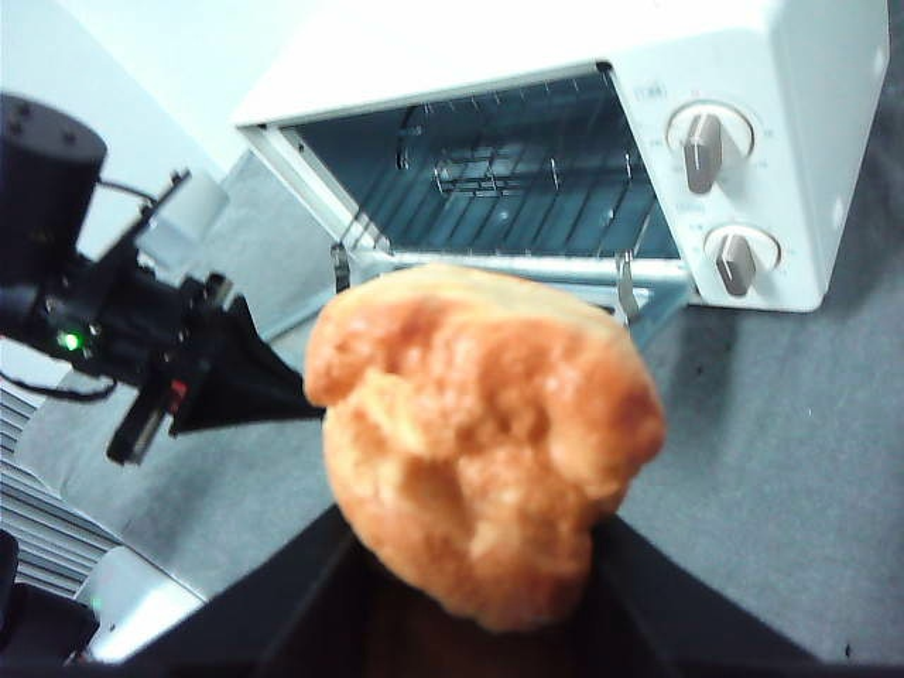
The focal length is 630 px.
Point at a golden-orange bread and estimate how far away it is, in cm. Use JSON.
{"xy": [482, 424], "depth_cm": 8.1}
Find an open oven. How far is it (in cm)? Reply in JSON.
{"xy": [791, 84], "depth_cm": 25.3}
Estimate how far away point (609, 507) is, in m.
0.09
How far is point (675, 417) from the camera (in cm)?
38.1
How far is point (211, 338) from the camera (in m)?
0.36
